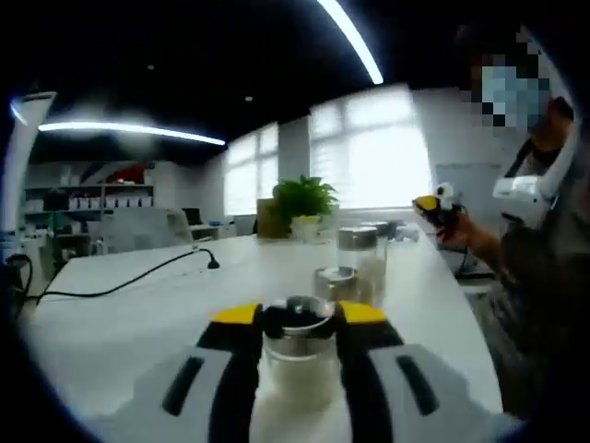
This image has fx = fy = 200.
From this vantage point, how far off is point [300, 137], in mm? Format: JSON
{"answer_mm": 3064}
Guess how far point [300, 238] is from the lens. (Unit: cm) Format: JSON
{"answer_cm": 104.4}
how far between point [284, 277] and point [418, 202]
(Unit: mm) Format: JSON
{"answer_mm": 341}
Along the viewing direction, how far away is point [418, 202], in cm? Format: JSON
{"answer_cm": 33.2}
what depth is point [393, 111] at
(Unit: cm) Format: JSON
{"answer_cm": 215.5}
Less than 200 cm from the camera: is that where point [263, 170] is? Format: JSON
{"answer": false}
